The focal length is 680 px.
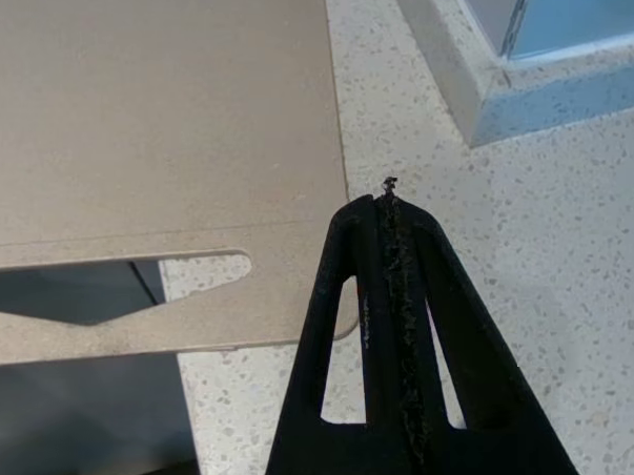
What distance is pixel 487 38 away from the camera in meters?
0.325

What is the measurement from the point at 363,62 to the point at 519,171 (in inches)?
4.17

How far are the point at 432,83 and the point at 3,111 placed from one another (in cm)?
23.4

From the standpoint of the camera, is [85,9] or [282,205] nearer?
[282,205]

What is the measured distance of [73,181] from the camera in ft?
1.135

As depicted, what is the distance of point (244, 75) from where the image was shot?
0.374m

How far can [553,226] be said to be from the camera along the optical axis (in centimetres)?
33.2

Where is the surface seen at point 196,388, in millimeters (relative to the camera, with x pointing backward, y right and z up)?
(-300, -54, -67)

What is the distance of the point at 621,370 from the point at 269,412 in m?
0.155

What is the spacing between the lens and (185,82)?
1.221 feet

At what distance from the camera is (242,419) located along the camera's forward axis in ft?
0.959

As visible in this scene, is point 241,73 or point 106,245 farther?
point 241,73

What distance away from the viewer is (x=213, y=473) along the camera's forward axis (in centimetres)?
28.3

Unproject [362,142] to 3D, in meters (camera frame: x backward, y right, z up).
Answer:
(-0.357, 0.023, 0.050)

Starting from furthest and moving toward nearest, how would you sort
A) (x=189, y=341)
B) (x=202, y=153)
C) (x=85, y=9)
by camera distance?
(x=85, y=9) → (x=202, y=153) → (x=189, y=341)

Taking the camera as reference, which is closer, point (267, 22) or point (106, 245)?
point (106, 245)

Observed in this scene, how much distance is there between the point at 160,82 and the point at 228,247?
0.360 feet

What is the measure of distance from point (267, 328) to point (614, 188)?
0.188 m

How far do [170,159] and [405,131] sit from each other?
12.3cm

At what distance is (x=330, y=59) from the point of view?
1.239 ft

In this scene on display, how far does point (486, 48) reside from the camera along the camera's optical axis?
0.326 metres

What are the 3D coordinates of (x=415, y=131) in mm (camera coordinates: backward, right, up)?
(-360, 52, 56)

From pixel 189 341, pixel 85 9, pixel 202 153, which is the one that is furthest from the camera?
pixel 85 9
